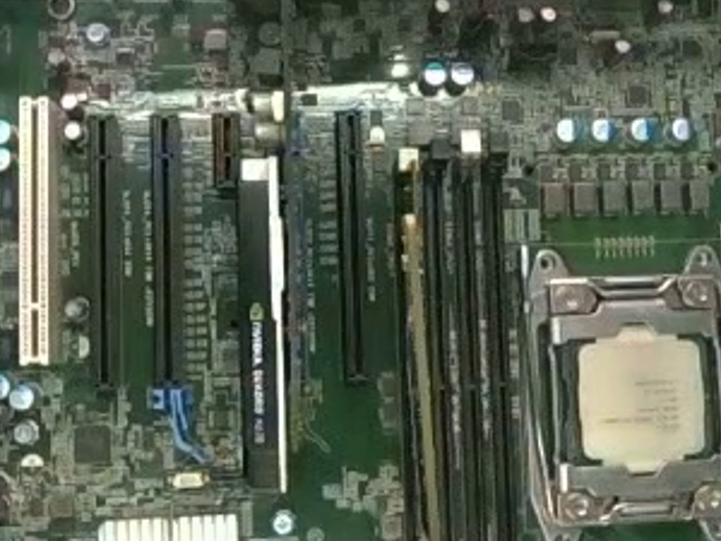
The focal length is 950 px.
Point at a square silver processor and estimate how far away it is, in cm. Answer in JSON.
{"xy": [638, 397], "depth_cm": 32.2}
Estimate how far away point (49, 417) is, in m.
0.311
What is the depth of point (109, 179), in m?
0.314
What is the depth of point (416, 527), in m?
0.317
